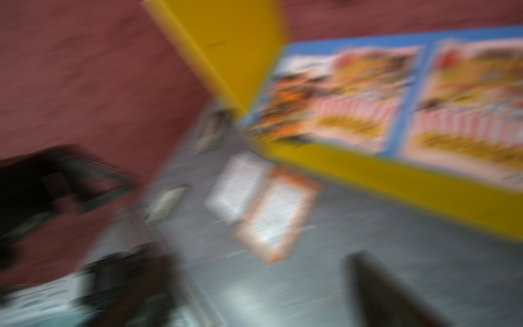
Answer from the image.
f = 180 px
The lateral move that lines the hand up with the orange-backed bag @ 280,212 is 0.05 metres to the right.
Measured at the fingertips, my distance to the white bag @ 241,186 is 0.37 metres.
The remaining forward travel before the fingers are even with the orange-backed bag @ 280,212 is 0.25 metres.
